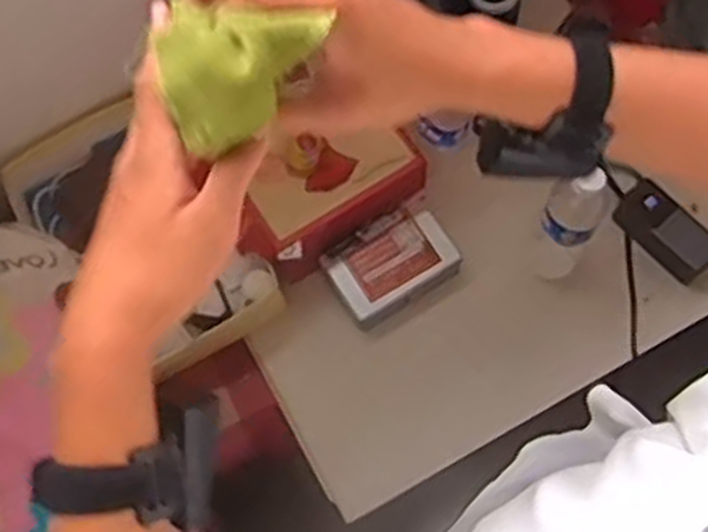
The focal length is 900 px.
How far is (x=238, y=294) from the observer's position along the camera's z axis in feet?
3.481

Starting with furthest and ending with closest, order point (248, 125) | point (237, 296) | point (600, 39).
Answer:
point (237, 296) → point (600, 39) → point (248, 125)

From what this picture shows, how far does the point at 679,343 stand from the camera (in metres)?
1.092

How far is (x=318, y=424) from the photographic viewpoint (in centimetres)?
106.7

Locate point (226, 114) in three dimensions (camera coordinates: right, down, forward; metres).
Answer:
(-0.058, -0.068, 0.409)

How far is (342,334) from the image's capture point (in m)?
1.093

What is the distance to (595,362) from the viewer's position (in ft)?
3.556

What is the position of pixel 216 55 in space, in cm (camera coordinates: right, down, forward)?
(-6.2, -9.4, 40.7)

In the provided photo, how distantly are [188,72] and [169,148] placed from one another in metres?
0.040

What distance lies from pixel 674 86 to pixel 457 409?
2.185 ft

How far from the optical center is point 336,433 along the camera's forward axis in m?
1.066

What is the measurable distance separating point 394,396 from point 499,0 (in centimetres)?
51.7

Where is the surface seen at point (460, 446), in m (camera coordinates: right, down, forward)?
(0.128, 0.217, 1.080)

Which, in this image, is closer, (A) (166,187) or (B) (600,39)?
(A) (166,187)

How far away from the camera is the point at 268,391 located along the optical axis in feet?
3.598

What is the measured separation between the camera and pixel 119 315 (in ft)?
1.373

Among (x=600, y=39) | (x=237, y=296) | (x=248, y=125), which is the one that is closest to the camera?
(x=248, y=125)

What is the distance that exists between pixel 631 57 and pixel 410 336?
655mm

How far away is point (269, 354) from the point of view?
3.551 ft

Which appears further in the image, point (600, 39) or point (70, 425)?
point (600, 39)

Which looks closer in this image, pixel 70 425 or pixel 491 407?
pixel 70 425

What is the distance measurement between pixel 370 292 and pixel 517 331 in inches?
7.38

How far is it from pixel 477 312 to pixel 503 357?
0.064 metres
